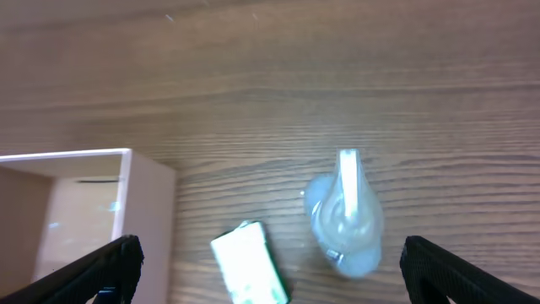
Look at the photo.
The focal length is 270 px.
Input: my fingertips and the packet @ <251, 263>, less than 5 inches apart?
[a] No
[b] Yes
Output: [a]
